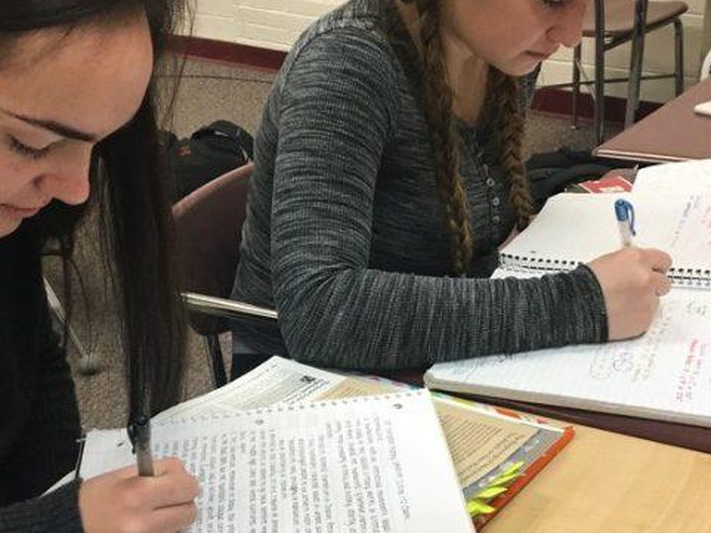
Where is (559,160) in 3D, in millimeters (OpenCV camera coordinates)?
(337, -175, 1739)

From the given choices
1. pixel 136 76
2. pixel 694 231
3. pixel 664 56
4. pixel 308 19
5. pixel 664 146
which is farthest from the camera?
pixel 308 19

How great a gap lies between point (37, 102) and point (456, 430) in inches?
17.2

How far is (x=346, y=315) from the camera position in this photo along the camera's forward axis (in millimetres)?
1039

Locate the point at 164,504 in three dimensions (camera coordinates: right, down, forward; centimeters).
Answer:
(-13, 17, 73)

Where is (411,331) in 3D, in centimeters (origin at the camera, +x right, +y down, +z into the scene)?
(6, 6, 103)

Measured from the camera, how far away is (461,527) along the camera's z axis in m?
0.73

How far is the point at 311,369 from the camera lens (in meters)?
1.02

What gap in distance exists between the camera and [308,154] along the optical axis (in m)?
1.11

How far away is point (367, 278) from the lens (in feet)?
3.49

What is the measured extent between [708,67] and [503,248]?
1.49 metres

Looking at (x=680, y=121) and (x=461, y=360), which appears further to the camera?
(x=680, y=121)

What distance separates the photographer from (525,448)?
2.85 ft

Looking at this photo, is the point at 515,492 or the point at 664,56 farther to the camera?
the point at 664,56

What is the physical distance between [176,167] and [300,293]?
1185mm

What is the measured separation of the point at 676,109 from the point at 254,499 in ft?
4.02

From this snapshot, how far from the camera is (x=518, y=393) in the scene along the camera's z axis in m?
0.97

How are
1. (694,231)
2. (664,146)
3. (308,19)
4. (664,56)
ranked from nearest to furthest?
1. (694,231)
2. (664,146)
3. (664,56)
4. (308,19)

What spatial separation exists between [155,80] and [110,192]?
0.45 ft

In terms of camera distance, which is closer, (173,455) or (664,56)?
(173,455)

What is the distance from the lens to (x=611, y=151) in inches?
62.0

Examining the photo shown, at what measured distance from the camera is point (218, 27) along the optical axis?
5042 millimetres

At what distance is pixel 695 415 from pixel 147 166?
0.54m
